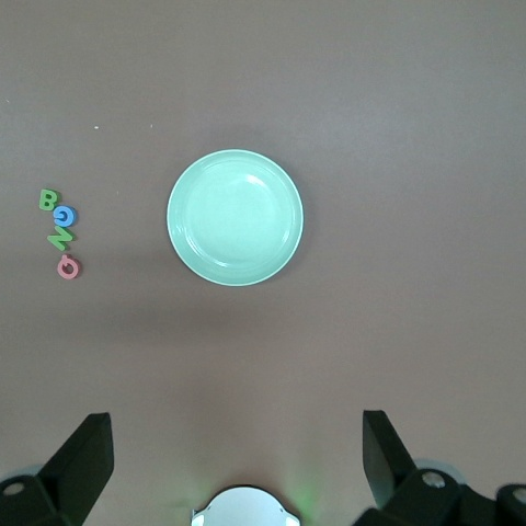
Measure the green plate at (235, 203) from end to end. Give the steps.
Real size ~ 19.8 cm
Edges: (235, 150), (235, 285)
Size in pixels = 285 - 150 = 135 px
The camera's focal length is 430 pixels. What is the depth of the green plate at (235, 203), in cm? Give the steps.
Distance = focal length * real size / size in pixels = 430 * 19.8 / 135 = 63.1 cm
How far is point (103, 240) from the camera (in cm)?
65.4
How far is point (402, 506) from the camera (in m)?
0.094
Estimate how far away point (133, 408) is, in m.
0.707
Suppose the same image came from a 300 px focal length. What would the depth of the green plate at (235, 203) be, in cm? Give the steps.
Distance = focal length * real size / size in pixels = 300 * 19.8 / 135 = 44.0 cm
